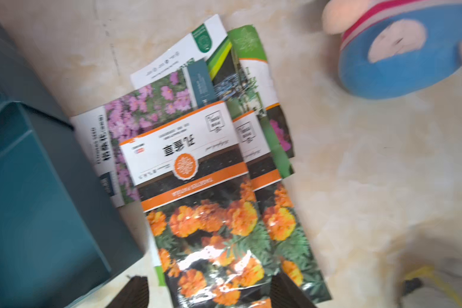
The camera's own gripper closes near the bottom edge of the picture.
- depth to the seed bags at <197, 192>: 18.9 cm.
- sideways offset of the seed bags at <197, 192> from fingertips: 0.9 cm to the left.
